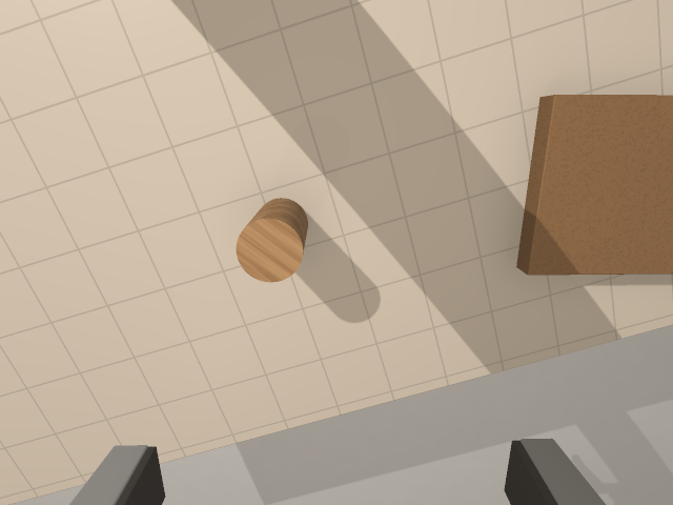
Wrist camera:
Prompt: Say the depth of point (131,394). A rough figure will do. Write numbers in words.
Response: Thirty-six centimetres.

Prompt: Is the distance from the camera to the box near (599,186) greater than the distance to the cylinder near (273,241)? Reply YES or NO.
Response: YES.

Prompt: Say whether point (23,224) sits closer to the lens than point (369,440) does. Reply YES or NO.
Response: YES.

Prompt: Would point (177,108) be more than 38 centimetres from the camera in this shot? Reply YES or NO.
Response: NO.

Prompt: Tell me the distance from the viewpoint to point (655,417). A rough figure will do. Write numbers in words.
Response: One hundred fifty-four centimetres.

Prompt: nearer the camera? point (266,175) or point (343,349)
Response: Point (266,175).

